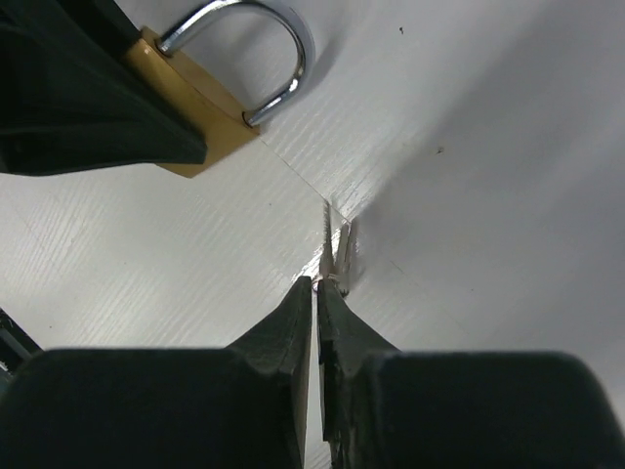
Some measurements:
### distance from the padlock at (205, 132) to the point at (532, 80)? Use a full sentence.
The distance of the padlock at (205, 132) from the point at (532, 80) is about 0.144 m.

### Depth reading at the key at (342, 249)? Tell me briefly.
The key at (342, 249) is at a depth of 0.201 m.

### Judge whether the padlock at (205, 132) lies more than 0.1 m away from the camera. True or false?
True.

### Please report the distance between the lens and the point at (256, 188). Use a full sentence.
The camera's distance to the point at (256, 188) comes out to 0.206 m.

